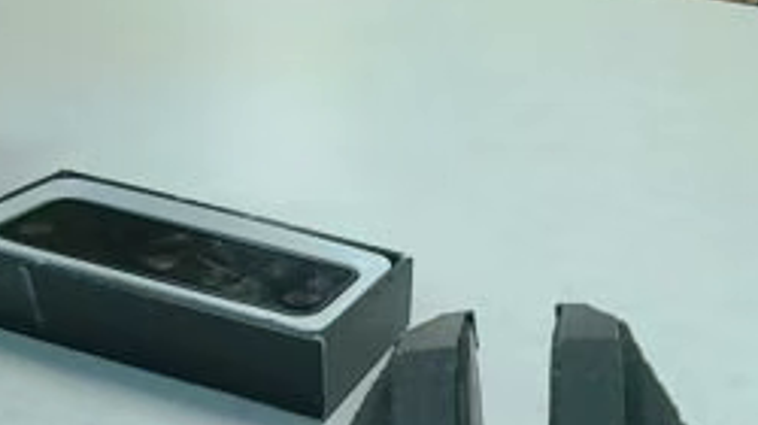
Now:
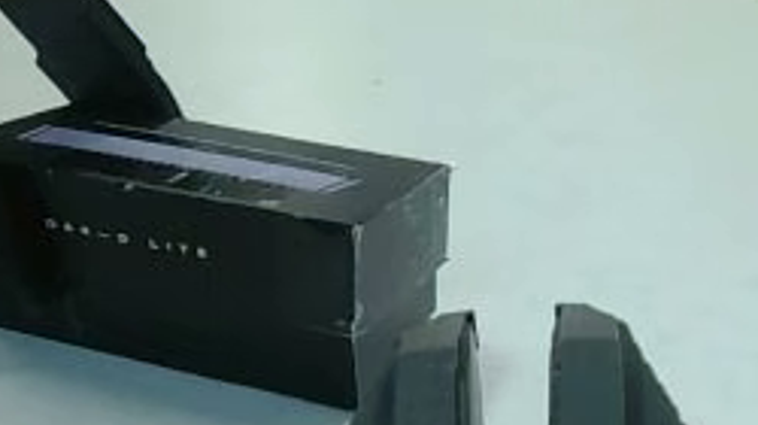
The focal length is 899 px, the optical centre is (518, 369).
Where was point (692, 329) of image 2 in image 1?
[670, 348]
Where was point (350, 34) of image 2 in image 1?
[344, 40]
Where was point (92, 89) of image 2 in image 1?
moved
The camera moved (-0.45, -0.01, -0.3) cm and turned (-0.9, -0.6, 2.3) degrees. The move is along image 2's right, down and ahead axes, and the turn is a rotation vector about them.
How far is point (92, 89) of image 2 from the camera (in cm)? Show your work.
Match in image 1: it moved, so can't triangulate
Estimated depth ≈ 25.0 cm
